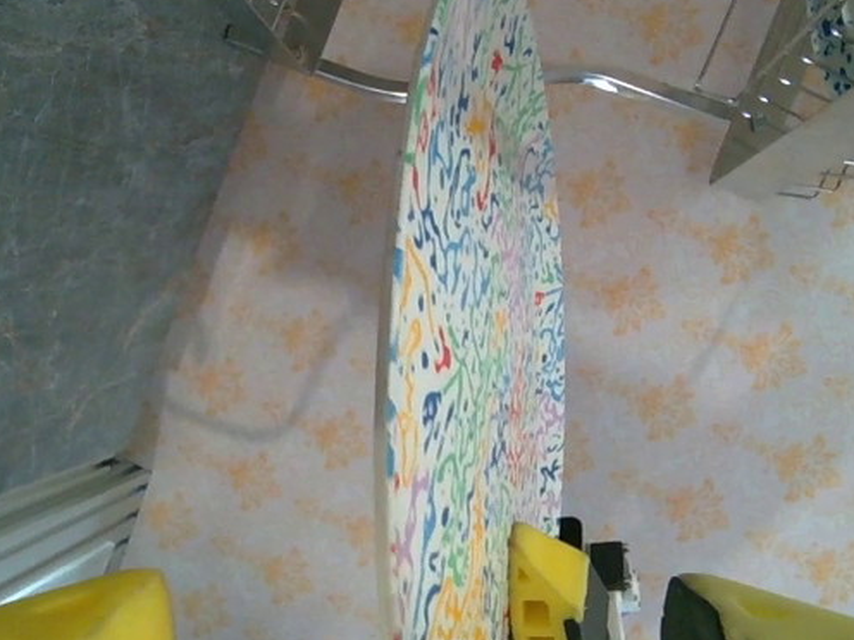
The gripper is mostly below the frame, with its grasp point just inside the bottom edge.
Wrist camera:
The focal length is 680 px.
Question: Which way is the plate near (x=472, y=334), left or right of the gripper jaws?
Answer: right

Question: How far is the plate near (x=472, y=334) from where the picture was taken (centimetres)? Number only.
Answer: 18.5

